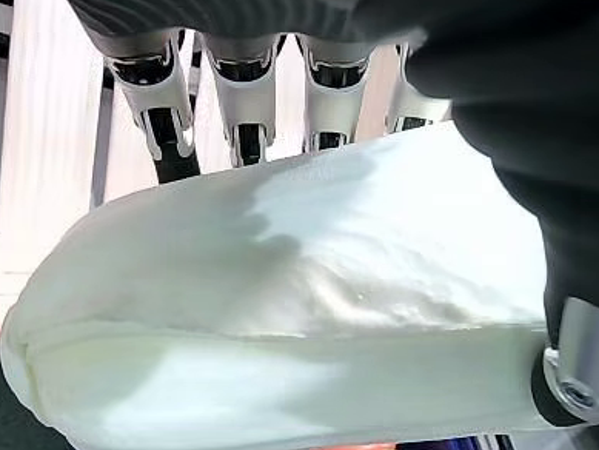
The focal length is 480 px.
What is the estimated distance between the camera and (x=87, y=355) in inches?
4.41

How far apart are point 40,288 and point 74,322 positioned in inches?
0.63

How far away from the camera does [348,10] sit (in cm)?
6.9

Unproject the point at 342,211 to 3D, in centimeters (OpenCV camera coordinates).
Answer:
(1.0, -0.3, 12.0)

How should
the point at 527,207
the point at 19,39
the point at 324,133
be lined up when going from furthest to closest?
the point at 19,39 → the point at 324,133 → the point at 527,207

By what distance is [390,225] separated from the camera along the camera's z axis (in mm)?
117

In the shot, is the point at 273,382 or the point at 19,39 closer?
the point at 273,382

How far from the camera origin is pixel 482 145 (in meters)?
0.065

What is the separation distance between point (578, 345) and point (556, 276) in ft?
0.057

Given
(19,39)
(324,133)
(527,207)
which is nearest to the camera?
(527,207)

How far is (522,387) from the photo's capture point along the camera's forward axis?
107mm

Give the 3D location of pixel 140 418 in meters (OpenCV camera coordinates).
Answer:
(-0.039, 0.048, 0.114)

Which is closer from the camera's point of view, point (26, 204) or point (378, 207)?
point (378, 207)

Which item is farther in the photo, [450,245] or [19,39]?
[19,39]

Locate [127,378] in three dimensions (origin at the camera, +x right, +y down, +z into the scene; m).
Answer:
(-0.042, 0.037, 0.113)

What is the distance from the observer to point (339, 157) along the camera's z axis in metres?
0.130

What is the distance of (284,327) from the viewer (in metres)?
0.111

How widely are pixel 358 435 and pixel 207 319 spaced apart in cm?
4.5

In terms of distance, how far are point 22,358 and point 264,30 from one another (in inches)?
3.72

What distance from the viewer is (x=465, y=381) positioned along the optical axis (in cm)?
10.8

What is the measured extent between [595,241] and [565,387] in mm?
47

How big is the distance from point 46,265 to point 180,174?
5.0 cm

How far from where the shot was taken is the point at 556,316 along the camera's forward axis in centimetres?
8.5
